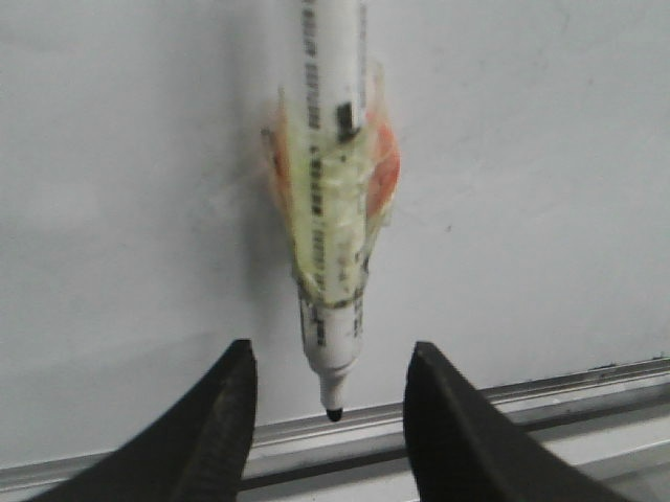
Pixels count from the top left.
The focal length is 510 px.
The spot at pixel column 635, row 382 is how far from the camera? (Unit: centimetres) Tell me briefly.
Estimated at 21.4 cm.
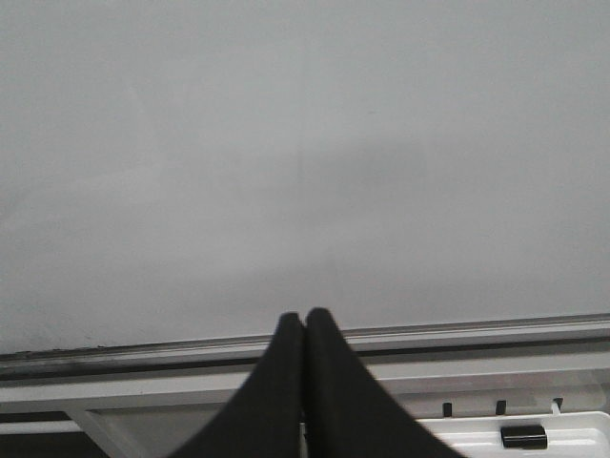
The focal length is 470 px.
The spot at pixel column 125, row 264 is how far from the camera? (Unit: centimetres) Tell me briefly.
Estimated at 27.6 cm.
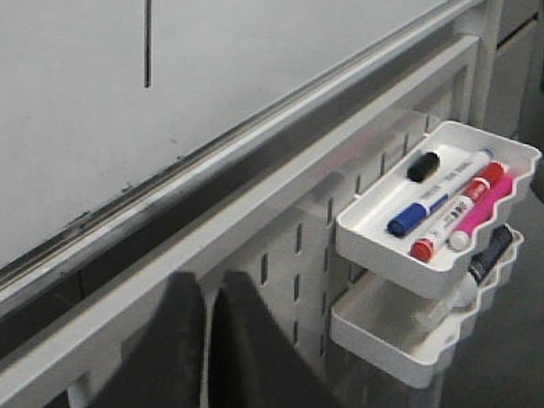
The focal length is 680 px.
The spot at pixel column 425, row 158 is how far from the camera? (Unit: centimetres) Tell me briefly.
Estimated at 59.7 cm.
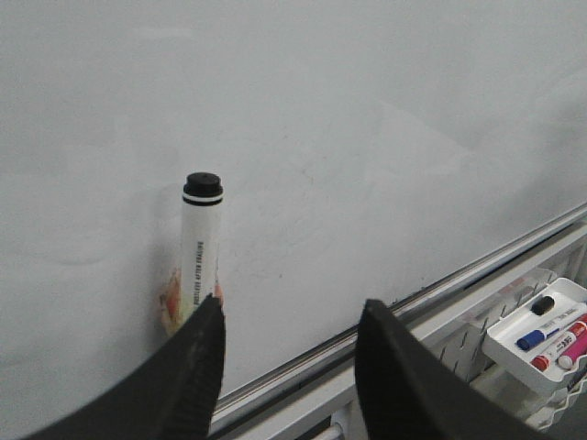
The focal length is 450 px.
The spot at pixel column 237, row 145 is how far from the camera? (Unit: centimetres) Tell me briefly.
Estimated at 20.4 cm.
